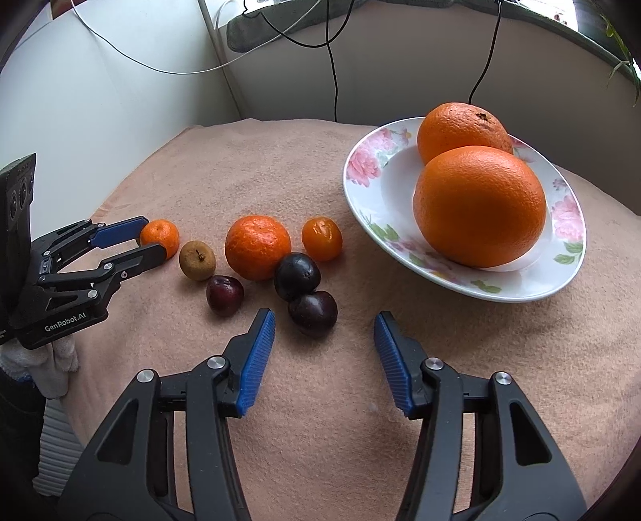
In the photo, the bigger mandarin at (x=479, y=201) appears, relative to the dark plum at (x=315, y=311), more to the right.
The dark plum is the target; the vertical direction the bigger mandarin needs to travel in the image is down.
